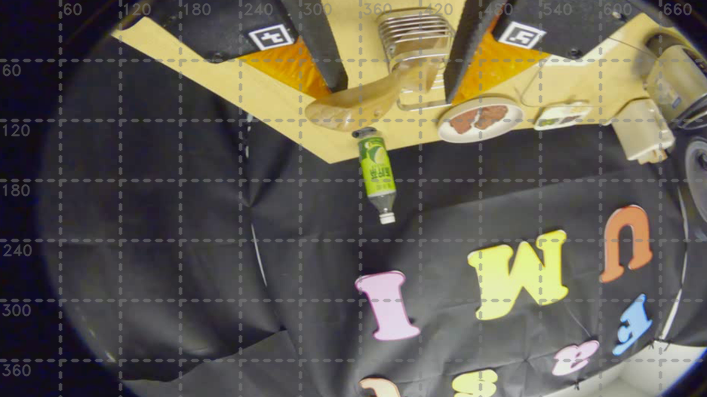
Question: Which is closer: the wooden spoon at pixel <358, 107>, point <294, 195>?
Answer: the wooden spoon at pixel <358, 107>

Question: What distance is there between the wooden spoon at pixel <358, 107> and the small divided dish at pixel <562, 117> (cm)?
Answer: around 63.7cm

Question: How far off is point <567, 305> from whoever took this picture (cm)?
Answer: around 53.5cm

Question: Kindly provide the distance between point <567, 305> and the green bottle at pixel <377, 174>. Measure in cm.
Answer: around 88.7cm

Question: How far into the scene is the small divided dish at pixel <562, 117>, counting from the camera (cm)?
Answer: around 41.7cm

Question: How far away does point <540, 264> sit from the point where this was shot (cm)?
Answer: around 59.7cm

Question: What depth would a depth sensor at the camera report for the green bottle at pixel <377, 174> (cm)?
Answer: around 49.1cm

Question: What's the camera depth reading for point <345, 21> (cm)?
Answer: around 19.8cm

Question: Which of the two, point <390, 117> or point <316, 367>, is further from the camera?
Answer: point <316, 367>

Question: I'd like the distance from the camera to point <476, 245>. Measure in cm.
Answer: around 66.9cm

